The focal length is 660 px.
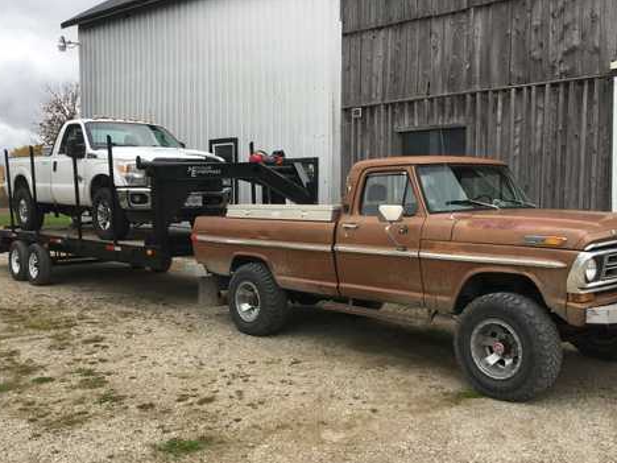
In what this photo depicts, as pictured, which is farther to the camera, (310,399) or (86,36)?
(86,36)

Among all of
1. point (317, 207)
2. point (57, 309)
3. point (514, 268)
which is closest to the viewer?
point (514, 268)

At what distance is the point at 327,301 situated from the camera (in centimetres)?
737

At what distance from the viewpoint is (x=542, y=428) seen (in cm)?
475

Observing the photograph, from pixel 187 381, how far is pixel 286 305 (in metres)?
1.83

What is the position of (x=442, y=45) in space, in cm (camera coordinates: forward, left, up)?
(1142, -234, 324)

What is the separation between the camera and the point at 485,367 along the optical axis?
5390 millimetres

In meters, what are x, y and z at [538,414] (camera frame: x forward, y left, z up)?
(5.00, -1.76, -1.40)

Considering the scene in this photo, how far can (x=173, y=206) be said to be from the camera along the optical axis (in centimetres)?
883

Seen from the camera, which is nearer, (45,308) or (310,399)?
(310,399)

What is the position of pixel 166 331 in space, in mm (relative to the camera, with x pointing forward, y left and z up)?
(7980, 1714, -1212)

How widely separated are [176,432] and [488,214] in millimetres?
3172

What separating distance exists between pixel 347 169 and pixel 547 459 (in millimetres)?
9114

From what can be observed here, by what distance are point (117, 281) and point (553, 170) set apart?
7.84 metres

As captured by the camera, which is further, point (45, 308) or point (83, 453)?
point (45, 308)

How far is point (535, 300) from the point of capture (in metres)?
5.44

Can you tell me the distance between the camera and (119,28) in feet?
58.9

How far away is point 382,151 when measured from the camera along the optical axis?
40.5 ft

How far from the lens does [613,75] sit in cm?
946

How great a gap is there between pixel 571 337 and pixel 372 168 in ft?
8.13

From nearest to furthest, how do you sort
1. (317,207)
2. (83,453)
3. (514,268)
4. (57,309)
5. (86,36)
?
1. (83,453)
2. (514,268)
3. (317,207)
4. (57,309)
5. (86,36)

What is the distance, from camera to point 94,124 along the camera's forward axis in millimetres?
10765

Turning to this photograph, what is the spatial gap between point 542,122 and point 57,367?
781 centimetres
